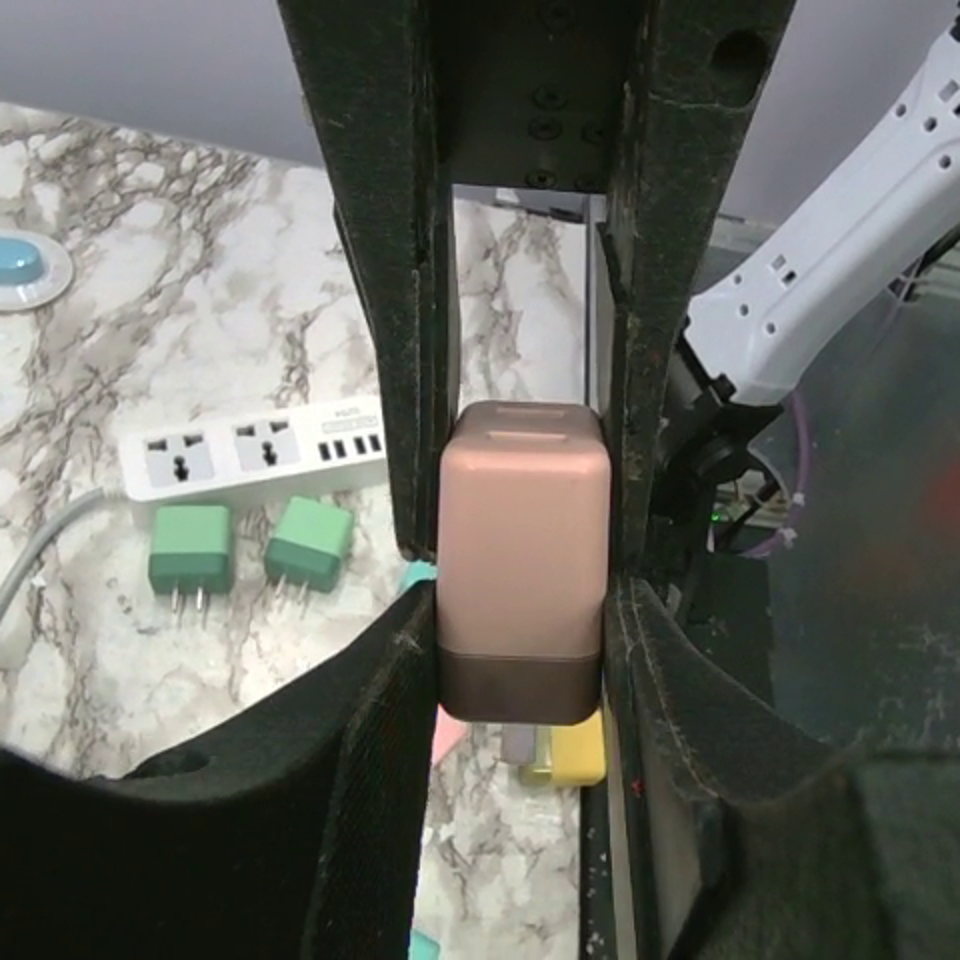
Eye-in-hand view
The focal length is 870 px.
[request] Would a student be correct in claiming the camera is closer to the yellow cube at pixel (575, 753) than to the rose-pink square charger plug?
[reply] No.
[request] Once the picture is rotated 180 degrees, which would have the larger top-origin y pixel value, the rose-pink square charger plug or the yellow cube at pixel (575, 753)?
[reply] The rose-pink square charger plug.
